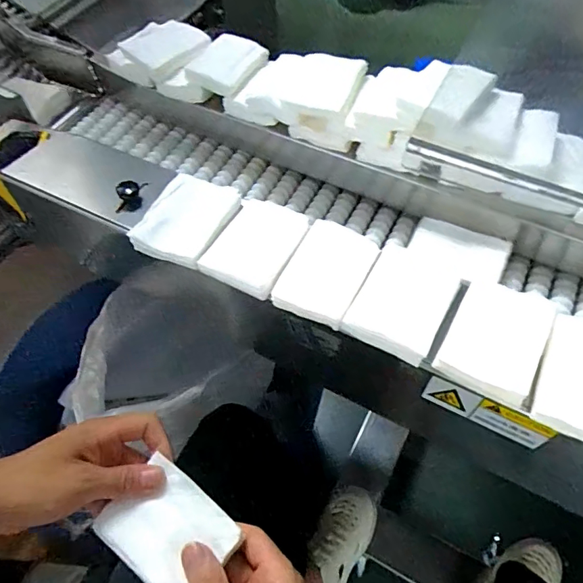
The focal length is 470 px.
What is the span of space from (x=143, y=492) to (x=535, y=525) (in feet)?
3.338

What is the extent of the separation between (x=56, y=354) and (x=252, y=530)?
832mm

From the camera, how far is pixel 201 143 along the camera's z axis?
65.9 cm

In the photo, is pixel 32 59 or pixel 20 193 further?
pixel 32 59

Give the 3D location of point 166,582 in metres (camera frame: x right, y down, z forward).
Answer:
(-0.093, 0.218, 0.351)

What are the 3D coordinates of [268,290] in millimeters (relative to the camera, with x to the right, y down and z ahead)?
(-21, -1, 425)

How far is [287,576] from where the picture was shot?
0.355 metres

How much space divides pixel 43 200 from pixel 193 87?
8.95 inches

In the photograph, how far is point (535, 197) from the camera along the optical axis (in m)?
0.482

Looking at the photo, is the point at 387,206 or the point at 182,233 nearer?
the point at 182,233

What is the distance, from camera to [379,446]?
3.707ft

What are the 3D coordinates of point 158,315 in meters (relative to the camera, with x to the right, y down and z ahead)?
(-0.257, 0.046, 0.909)

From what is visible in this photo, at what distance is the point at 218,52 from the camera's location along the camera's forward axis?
1.962ft

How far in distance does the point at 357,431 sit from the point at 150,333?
1.742ft

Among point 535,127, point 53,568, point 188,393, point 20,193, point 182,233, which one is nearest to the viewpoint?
point 182,233

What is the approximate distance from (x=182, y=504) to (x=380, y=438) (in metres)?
0.824

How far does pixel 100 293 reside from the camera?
99.6cm

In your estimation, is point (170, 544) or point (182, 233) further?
point (182, 233)

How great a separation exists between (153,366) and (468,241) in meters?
0.679

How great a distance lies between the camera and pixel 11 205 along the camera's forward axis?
0.603m

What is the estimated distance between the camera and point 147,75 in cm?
60.8

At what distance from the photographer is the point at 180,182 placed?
48.6 centimetres

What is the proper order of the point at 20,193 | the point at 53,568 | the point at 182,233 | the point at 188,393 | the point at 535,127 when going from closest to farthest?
the point at 182,233 → the point at 535,127 → the point at 20,193 → the point at 188,393 → the point at 53,568
